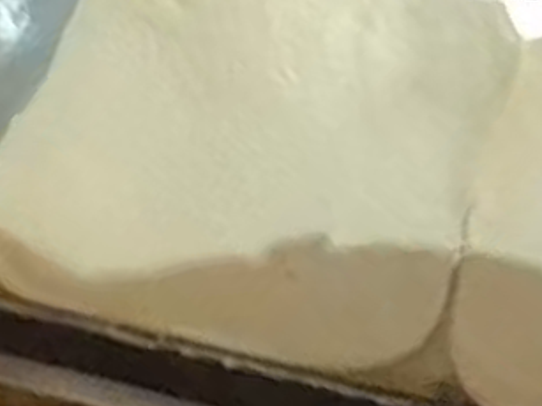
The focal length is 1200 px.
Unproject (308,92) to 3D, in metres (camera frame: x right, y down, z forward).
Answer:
(0.016, -0.047, 0.506)

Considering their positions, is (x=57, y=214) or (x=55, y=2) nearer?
(x=57, y=214)

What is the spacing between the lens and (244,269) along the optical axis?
18.35 inches

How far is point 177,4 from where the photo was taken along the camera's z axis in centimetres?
53.6

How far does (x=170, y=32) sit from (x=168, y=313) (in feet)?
0.448

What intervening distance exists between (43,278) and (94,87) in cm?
9.5

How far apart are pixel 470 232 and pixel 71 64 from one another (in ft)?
0.627

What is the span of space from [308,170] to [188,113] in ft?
0.198

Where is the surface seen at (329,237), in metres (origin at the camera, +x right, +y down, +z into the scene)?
(0.023, 0.014, 0.473)

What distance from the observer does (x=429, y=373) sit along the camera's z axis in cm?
44.9

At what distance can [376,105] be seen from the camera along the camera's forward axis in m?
0.498

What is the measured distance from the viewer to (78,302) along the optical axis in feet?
1.529

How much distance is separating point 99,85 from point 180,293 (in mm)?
111

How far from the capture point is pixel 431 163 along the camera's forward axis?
484 millimetres

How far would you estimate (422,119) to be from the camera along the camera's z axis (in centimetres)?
49.2

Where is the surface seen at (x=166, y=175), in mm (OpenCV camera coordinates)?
(-43, -11, 497)

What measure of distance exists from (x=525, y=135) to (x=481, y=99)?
0.024 meters

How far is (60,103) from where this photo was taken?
0.519 metres

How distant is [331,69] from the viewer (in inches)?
20.00
